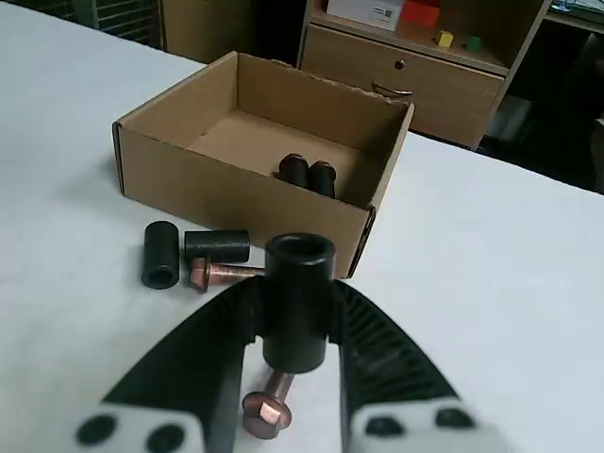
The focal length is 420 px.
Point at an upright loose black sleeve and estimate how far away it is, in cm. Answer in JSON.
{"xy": [161, 256], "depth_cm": 21.6}
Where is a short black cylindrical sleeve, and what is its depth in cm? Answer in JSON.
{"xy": [299, 284], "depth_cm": 12.0}
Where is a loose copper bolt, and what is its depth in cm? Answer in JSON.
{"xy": [227, 272], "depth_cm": 22.7}
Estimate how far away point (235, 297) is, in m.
0.122
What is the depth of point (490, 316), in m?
0.252
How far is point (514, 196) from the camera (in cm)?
37.1
